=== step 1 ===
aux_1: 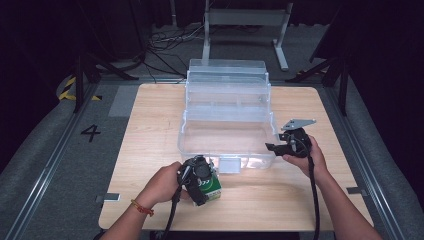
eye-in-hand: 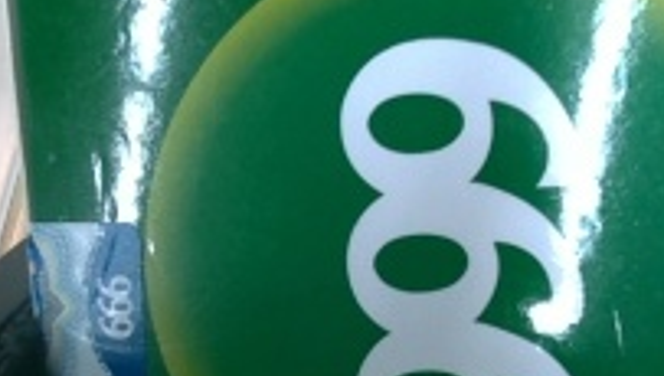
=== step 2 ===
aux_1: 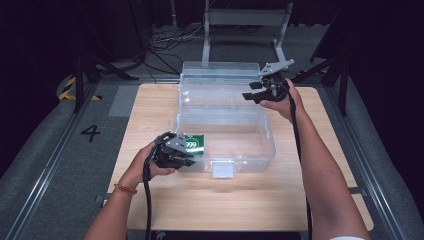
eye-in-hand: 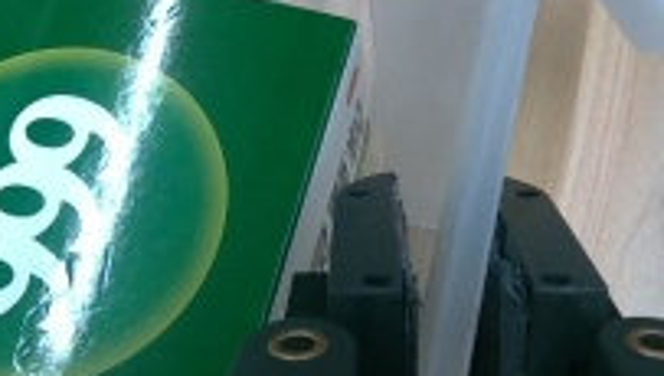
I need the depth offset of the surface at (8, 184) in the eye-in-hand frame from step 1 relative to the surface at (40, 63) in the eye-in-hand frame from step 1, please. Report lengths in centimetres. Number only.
7.0

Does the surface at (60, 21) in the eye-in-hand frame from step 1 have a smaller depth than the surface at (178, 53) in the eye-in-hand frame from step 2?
yes

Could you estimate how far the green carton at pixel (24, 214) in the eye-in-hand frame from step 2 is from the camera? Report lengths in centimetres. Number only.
10.2

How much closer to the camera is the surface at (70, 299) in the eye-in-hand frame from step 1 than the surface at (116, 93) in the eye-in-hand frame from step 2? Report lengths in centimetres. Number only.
3.0

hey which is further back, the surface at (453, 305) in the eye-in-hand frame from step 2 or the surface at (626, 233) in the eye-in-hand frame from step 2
surface at (626, 233) in the eye-in-hand frame from step 2

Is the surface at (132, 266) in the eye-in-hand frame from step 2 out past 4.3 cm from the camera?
yes

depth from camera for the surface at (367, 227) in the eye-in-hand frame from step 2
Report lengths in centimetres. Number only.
8.9

